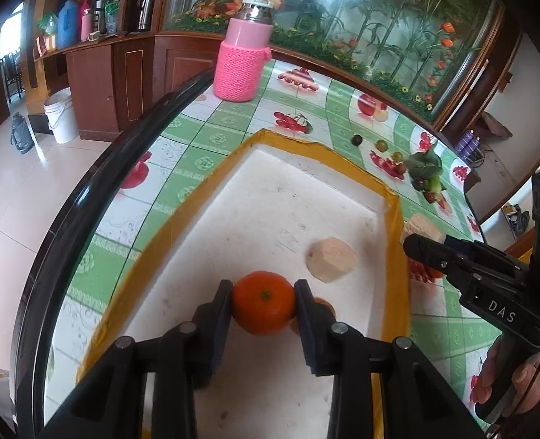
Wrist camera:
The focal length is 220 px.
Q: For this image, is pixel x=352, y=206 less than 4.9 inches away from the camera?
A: no
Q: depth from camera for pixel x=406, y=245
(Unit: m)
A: 0.142 metres
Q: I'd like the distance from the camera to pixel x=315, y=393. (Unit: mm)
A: 125 millimetres
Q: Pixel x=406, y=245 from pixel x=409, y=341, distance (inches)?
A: 3.8 inches
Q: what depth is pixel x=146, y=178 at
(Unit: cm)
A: 19.1 centimetres
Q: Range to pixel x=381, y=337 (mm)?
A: 150 millimetres
